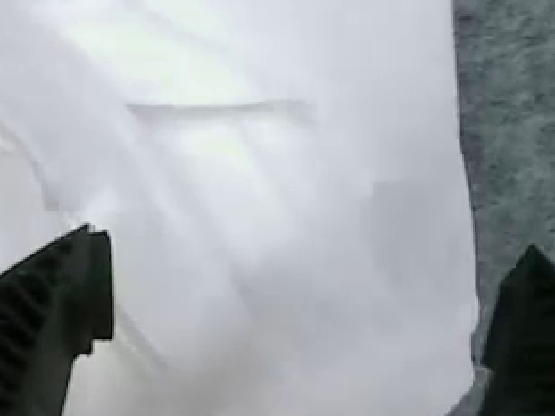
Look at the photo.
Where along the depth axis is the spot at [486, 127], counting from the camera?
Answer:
0.198m from the camera.
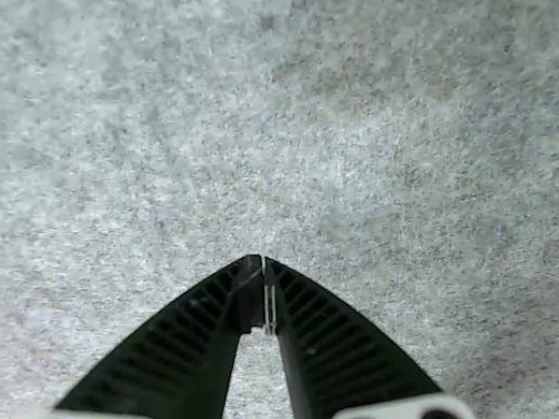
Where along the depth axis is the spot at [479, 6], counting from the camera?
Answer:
0.134m from the camera.
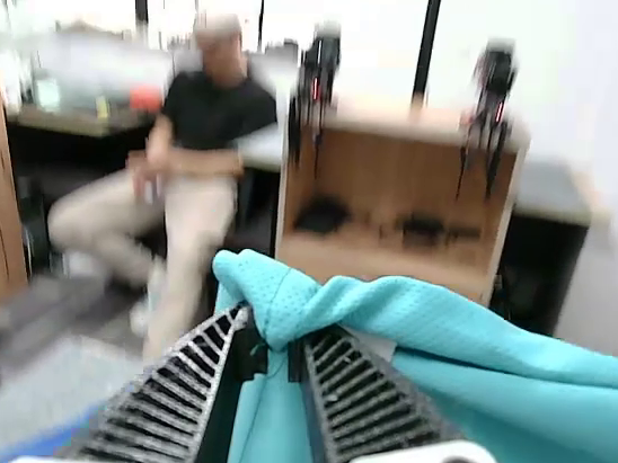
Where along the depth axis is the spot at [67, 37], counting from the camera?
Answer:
2.073m from the camera.
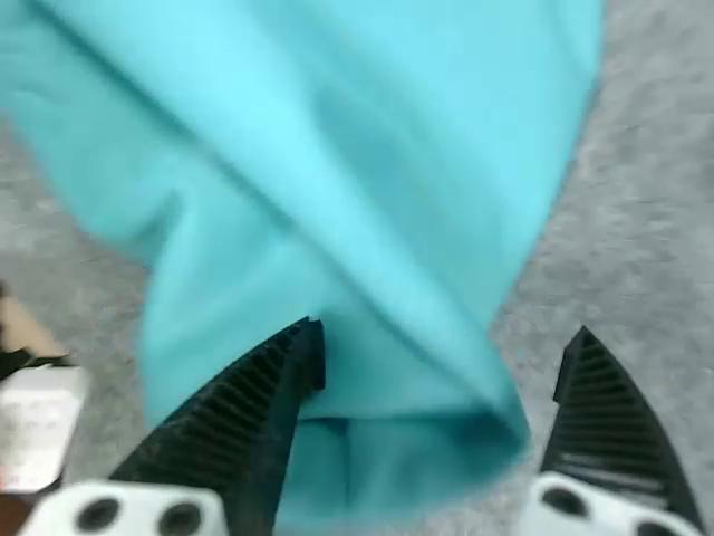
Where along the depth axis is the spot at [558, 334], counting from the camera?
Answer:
0.185m from the camera.
